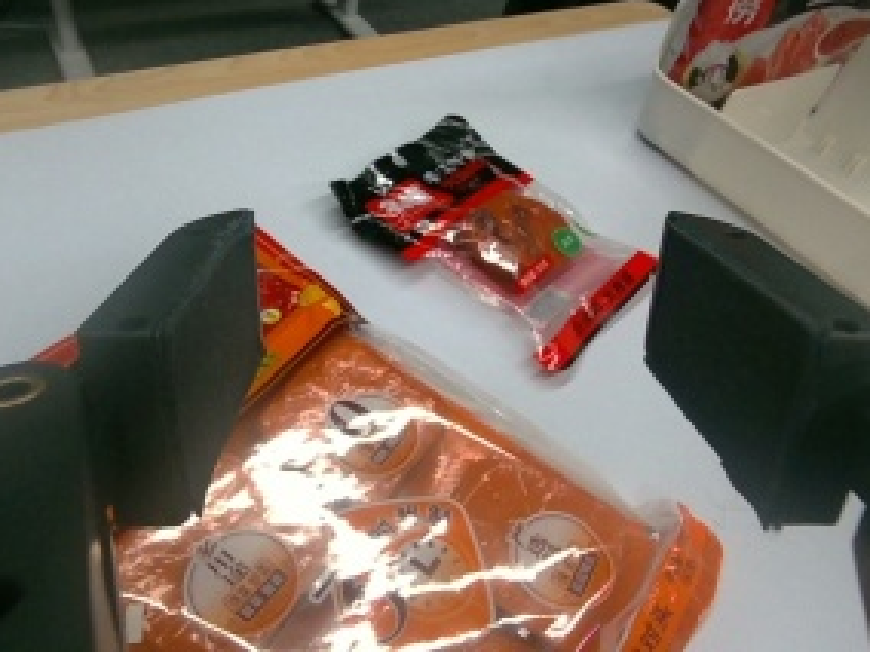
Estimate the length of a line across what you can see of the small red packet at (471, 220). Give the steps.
Real size ≈ 15.4 cm
Edges: (383, 156), (609, 320)
Apparent size = √((609 − 383)² + (320 − 156)²) = 279 px
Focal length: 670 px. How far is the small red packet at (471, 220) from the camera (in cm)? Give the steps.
Depth = focal length × real size ÷ apparent size = 670 × 15.4 ÷ 279 = 37.0 cm
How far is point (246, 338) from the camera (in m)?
0.102
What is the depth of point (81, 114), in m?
0.398
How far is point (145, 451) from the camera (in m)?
0.076
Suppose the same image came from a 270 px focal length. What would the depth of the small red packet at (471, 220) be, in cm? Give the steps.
Depth = focal length × real size ÷ apparent size = 270 × 15.4 ÷ 279 = 14.9 cm
